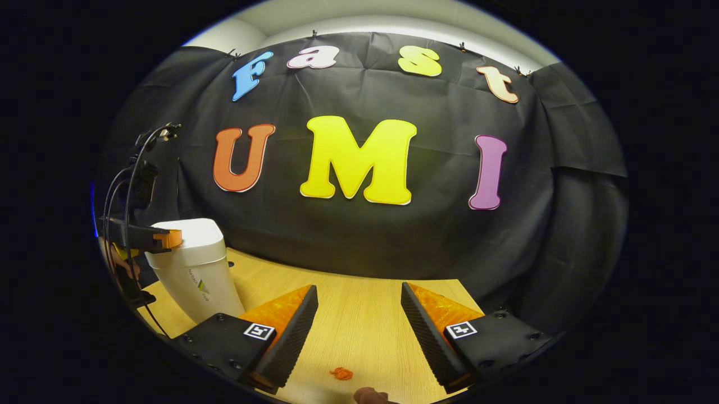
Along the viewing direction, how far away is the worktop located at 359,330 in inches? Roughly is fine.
14 in.
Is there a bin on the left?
Yes, there is.
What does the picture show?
A fisheye view shows two gripper jaws over a wooden table with a container and small items on it, in front of a dark cloth with large colourful letters.
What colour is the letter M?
The letter M is yellow.
